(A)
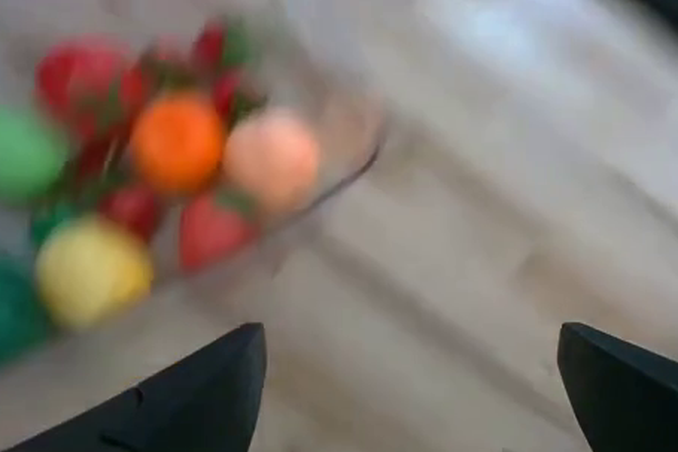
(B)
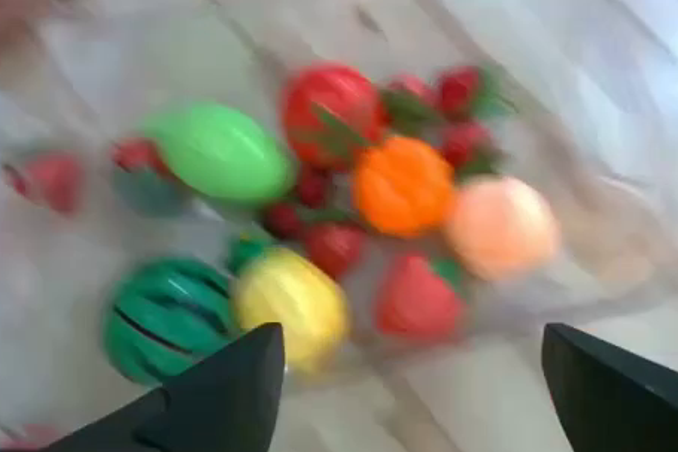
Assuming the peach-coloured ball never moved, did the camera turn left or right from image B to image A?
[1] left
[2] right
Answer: 2
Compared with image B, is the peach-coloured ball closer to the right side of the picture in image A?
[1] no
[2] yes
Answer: 1
